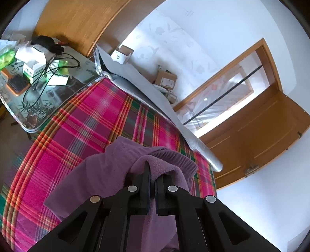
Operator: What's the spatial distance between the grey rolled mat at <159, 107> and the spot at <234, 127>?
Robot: Approx. 1.505 m
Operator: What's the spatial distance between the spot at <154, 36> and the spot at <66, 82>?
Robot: Approx. 0.988 m
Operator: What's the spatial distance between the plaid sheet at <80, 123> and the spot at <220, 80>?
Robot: Approx. 1.715 m
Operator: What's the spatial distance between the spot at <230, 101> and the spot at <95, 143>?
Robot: Approx. 1.923 m
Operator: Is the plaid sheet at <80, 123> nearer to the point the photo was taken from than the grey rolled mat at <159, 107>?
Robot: Yes
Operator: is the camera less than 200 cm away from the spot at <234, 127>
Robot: Yes
